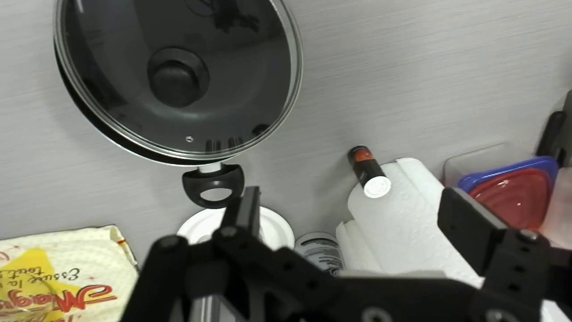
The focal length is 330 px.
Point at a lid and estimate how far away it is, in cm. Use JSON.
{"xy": [241, 98], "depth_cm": 44.8}
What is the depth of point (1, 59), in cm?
41.8
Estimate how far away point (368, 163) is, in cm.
50.0
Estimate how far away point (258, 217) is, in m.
0.140
